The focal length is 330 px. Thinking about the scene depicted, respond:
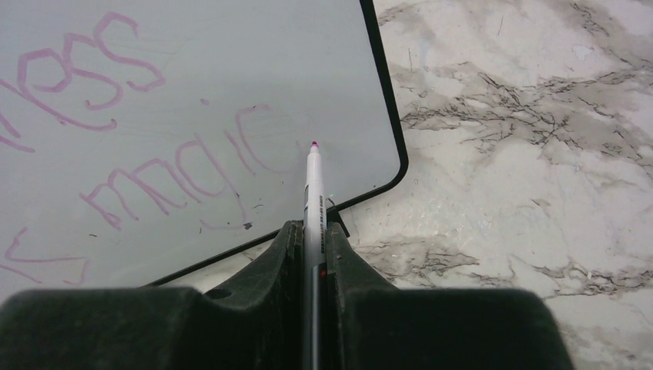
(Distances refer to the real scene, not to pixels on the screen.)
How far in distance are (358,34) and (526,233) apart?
0.194 m

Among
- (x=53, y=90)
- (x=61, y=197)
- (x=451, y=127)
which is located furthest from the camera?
(x=451, y=127)

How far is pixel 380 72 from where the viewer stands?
17.2 centimetres

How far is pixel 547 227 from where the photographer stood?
24.8 centimetres

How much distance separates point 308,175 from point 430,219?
0.425 feet

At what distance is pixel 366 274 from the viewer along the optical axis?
0.284ft

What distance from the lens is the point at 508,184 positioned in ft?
0.843

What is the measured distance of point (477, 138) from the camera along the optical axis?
10.48 inches

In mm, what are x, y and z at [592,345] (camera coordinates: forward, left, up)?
(230, -183, -110)

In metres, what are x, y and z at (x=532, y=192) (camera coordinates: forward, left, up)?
(0.254, -0.156, -0.003)

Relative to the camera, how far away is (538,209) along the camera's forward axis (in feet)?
0.824

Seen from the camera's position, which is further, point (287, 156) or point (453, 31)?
point (453, 31)

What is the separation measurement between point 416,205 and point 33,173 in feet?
0.783

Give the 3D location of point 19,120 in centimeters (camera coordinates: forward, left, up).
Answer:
(15.3, 14.3, 3.1)

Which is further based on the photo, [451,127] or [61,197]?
[451,127]

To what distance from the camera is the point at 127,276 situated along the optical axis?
233 millimetres

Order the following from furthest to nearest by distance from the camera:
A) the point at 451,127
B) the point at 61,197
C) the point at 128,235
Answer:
the point at 451,127 > the point at 128,235 > the point at 61,197

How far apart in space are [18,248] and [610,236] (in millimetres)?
396

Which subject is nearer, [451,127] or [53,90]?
[53,90]

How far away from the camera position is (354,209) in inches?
10.29

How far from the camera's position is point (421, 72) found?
0.923 feet

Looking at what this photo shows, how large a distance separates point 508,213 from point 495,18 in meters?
0.169

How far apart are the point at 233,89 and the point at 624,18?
328 millimetres
